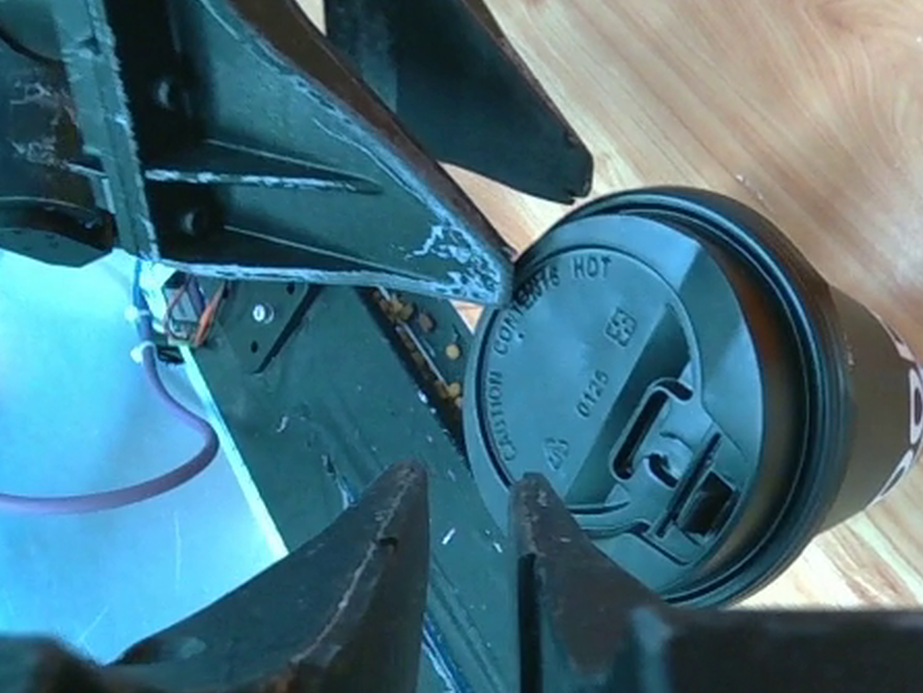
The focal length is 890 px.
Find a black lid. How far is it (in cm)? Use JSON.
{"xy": [654, 386], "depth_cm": 17.3}
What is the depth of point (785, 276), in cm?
16.8
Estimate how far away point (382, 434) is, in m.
0.398
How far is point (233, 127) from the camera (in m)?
0.188
